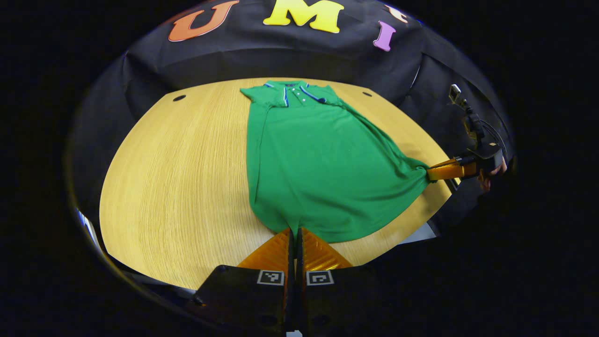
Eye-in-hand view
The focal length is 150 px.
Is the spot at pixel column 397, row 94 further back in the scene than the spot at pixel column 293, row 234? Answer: Yes
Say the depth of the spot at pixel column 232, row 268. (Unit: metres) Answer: 0.065m
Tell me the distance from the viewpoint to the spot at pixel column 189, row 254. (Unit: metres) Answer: 0.116m
